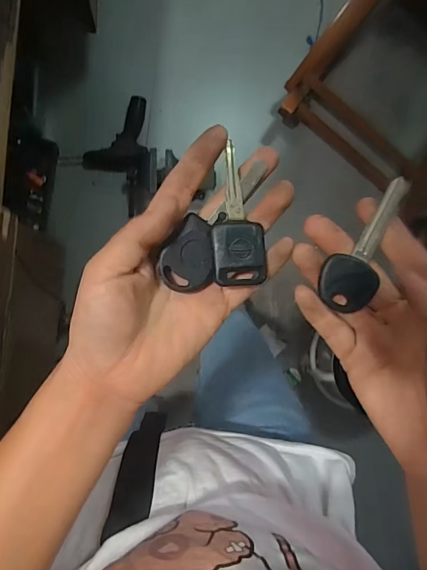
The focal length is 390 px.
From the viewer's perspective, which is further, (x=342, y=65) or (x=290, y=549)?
(x=342, y=65)

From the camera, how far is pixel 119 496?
0.310 m

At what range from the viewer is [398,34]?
43.75 inches

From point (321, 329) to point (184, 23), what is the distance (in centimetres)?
119.1

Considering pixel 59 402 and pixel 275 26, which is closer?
pixel 59 402

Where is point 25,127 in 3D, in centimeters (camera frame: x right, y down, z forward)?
(-50.1, -41.9, 104.6)

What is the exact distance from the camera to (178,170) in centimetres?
21.1

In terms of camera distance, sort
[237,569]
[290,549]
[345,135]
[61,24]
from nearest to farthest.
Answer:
[237,569] → [290,549] → [61,24] → [345,135]

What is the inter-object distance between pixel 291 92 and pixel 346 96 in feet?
0.808

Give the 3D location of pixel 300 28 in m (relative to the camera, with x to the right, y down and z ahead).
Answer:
(0.263, -0.771, 1.182)

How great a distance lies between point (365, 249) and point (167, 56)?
1166 millimetres

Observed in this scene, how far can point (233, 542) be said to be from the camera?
222mm

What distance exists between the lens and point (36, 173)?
1.094 meters

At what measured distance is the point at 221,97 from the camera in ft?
4.005

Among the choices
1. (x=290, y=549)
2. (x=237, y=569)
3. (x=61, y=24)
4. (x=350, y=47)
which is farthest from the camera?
(x=350, y=47)

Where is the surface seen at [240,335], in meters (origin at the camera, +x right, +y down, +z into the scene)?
(0.045, 0.083, 0.647)

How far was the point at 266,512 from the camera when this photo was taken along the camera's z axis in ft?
0.955

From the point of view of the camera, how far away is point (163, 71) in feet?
3.819

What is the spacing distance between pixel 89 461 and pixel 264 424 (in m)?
0.298

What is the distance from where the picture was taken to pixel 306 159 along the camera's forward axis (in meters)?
1.237

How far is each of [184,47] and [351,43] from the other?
1.629 ft

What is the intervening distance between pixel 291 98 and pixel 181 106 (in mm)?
332
